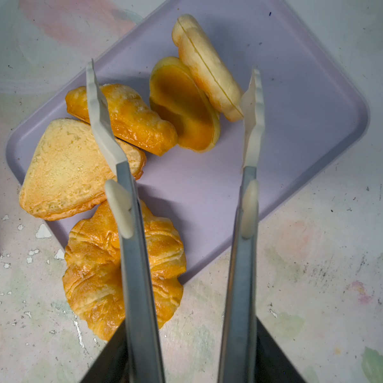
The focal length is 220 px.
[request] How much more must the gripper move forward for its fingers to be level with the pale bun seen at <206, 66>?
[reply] approx. 14 cm
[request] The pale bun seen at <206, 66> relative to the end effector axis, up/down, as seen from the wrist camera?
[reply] 10 cm up
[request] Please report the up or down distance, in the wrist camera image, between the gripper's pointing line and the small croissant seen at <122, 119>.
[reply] 6 cm up
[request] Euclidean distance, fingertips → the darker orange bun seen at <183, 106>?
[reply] approx. 19 cm
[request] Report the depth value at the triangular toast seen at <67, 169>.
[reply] approx. 22 cm
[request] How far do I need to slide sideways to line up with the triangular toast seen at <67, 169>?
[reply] 12 cm to the left
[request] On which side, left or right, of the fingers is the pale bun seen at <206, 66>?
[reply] right
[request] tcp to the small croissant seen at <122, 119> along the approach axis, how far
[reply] approx. 15 cm
